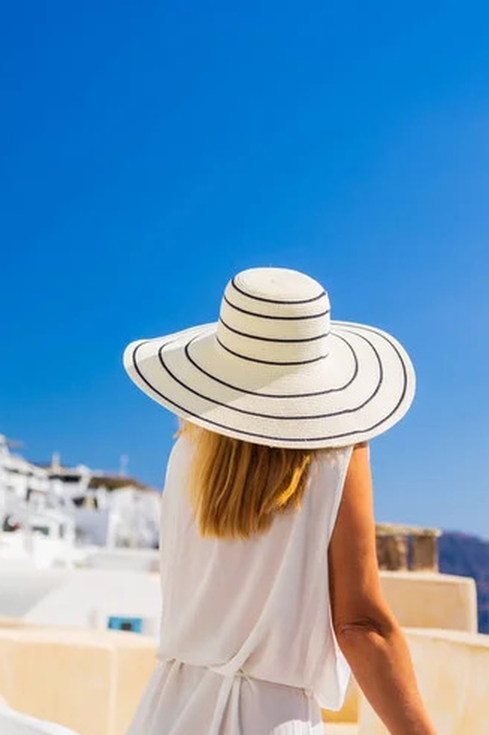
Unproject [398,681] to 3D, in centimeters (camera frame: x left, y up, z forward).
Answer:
(-26, -54, 202)

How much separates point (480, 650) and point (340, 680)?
6240 millimetres

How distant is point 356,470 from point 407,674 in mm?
360

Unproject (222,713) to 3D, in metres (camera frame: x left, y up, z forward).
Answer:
(0.04, -0.60, 2.05)

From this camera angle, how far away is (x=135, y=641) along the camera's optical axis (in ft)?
42.3

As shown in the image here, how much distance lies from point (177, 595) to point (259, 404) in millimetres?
394

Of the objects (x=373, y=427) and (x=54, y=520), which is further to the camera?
(x=54, y=520)

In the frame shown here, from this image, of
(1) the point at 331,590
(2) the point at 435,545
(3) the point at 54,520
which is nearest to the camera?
(1) the point at 331,590

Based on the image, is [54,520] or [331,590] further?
[54,520]

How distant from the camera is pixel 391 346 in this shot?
7.65ft

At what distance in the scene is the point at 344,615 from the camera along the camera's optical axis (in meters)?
2.06

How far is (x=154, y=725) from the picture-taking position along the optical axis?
2.12 metres

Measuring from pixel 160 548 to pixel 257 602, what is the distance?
0.81 feet

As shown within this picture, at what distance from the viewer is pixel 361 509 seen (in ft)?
6.80

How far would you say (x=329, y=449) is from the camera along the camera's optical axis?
2.10 m

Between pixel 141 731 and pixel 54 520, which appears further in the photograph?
pixel 54 520

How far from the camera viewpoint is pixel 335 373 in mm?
2249

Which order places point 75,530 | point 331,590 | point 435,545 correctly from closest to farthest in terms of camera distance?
point 331,590 < point 435,545 < point 75,530

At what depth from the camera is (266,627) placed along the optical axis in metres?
2.08

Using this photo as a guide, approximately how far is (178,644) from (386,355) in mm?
676

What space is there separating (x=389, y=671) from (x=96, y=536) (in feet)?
230

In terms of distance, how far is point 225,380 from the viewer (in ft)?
7.32

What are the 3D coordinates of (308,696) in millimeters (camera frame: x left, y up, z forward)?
(-114, -582, 2096)
